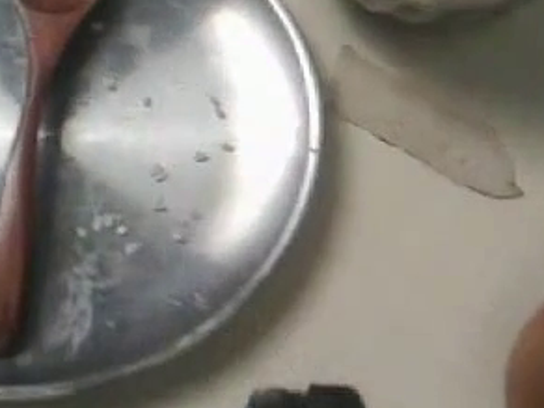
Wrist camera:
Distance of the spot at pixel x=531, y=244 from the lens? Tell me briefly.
13.6 inches, roughly.
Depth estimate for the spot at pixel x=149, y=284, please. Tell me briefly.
About 12.8 inches.
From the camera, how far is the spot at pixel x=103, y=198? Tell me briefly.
About 13.2 inches.
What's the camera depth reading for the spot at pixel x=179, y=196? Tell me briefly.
Maybe 13.3 inches.
